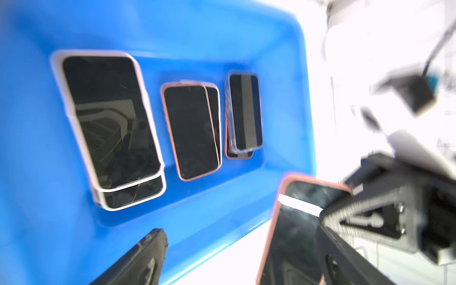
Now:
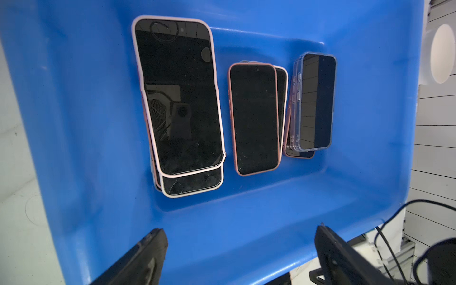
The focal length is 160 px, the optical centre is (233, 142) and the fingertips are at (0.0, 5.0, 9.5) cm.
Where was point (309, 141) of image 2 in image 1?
[243, 143]
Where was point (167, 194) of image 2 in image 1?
[108, 208]
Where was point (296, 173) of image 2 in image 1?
[237, 171]
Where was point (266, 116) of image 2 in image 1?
[202, 127]
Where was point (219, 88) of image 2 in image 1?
[151, 107]
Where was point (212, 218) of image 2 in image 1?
[160, 220]
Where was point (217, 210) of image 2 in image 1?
[163, 214]
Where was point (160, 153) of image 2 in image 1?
[97, 171]
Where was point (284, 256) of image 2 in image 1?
[221, 238]
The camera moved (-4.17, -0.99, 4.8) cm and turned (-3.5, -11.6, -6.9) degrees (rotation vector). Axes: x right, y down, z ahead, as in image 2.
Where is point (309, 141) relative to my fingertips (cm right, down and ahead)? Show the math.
Match in image 1: (243, 143)
Lens distortion: small
With the camera's turn undone = (243, 143) rotated by (3.5, 11.6, 6.9) degrees = (277, 136)
Shift in x = 277 - 309 = -32 px
Pixels from centre = 277 - 233 = 44 px
Depth = (focal length × move right - pixels from centre × move ahead) / shift = (160 × (-4.17) - 44 × 4.8) / (-32) = (-667.2 - 211.2) / (-32) = -878.4 / (-32) = 27.4 cm
Right of the camera = (x - centre x) × depth / focal length = (309 - 233) × 27.4 / 160 = 13.0 cm
Down from the camera = (y - centre y) × depth / focal length = (141 - 142) × 27.4 / 160 = -0.2 cm
From the fingertips = (right, down, depth) - fingertips = (13.0, -0.2, 27.4) - (0.0, 5.0, 9.5) = (13.0, -5.2, 17.9) cm
Would the fingertips close on that exact spot? no
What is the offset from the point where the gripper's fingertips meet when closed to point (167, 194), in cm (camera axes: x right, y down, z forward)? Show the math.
Match in image 1: (108, 208)
Lens distortion: small, but non-square pixels can throw off triangulation
Depth by eye ≈ 19.1 cm
Right of the camera ≈ -8.0 cm
Down from the camera ≈ 5.9 cm
From the fingertips = (right, down, depth) - fingertips = (-8.0, 5.9, 19.1) - (0.0, 5.0, 9.5) = (-8.0, 0.9, 9.6) cm
Would the fingertips close on that exact spot? no
